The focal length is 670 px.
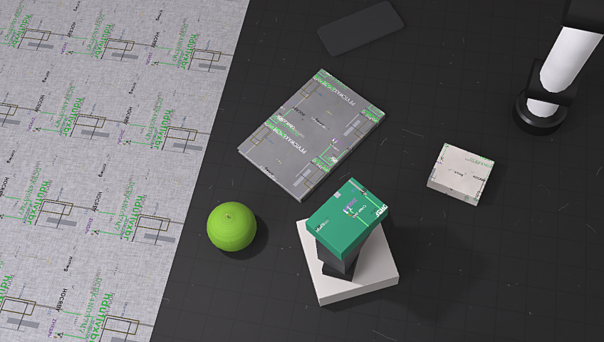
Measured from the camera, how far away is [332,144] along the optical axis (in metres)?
1.116

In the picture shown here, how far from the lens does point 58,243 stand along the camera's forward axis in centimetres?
183.1

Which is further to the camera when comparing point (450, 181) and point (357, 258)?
point (450, 181)

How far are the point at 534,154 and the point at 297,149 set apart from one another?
1.267ft

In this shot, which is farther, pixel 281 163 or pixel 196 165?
pixel 196 165

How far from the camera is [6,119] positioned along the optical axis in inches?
79.91

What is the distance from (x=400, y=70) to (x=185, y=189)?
2.896 feet

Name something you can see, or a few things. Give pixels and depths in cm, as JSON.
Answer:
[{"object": "box", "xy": [460, 174], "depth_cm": 106.0}]

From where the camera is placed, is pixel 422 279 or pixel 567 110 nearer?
pixel 422 279

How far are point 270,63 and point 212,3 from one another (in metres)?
1.056

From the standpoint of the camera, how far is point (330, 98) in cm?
115.7

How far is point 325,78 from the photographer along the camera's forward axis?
117.7 centimetres

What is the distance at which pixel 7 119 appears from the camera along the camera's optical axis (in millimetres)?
2029

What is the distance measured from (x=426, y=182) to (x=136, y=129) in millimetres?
1138

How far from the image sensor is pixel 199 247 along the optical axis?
1061mm

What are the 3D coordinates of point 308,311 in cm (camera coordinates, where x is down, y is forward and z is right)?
(20.9, 100.2, 1.0)

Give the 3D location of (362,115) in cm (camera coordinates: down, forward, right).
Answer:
(-9.4, 113.8, 10.3)

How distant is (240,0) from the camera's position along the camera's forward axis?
2.184 meters
